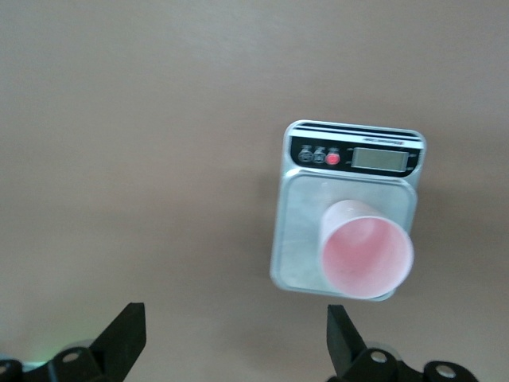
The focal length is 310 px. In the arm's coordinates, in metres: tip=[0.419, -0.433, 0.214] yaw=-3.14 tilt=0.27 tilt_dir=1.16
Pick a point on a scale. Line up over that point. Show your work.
Scale: at (335, 162)
Where the gripper would land: (267, 187)
Error right in the picture ~ 0.074 m
Error up in the picture ~ 0.036 m
Picture right, in the arm's axes = (cos(yaw), sin(yaw)) = (cos(-3.14), sin(-3.14)) = (-1.000, -0.002)
Picture up, in the arm's axes = (-sin(yaw), cos(yaw)) = (0.002, -1.000)
Move = error right * picture right + error up * picture up = 0.074 * (-1.000, -0.002) + 0.036 * (0.002, -1.000) = (-0.074, -0.036) m
Goal = tip + move = (0.419, -0.433) + (-0.074, -0.036) = (0.345, -0.469) m
Distance to move = sqrt((-0.074)**2 + (-0.036)**2) = 0.082 m
Lined up before the move (within 0.02 m)? 0.082 >= 0.02, so no
